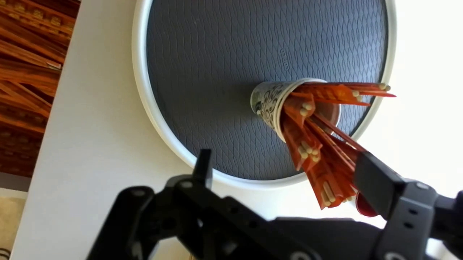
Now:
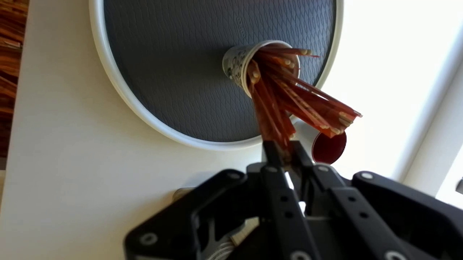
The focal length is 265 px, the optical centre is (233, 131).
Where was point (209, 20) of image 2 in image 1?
[252, 51]
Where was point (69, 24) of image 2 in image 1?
[110, 48]
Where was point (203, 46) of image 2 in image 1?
[243, 77]
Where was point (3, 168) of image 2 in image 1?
[26, 190]
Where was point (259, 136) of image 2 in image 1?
[295, 176]
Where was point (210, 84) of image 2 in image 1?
[247, 117]
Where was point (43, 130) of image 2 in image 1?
[70, 154]
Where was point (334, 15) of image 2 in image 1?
[386, 52]
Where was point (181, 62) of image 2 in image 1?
[218, 92]
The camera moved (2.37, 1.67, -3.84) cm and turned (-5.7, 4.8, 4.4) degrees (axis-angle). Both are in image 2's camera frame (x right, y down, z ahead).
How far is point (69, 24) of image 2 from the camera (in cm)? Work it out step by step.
Same point in image 1: (110, 48)
Lens distortion: small
Without the rotation = (110, 48) rotated by (5.7, -4.8, -4.4) degrees = (69, 25)
Parallax in y = 25 - 24 = 1 px, too small to triangulate
Depth by eye ≈ 37.3 cm
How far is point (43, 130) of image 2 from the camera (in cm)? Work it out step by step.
Same point in image 1: (70, 154)
Lens distortion: small
Without the rotation = (70, 154) rotated by (5.7, -4.8, -4.4) degrees = (40, 142)
Parallax in y = 142 - 130 = 12 px
Pixels from centre = 142 - 131 = 11 px
Depth = (focal length * move down - pixels from centre * move ahead) / parallax = (265 * 1.67 - 11 * (-3.84)) / 12 = (442.55 - (-42.24)) / 12 = 484.79 / 12 = 40.4 cm
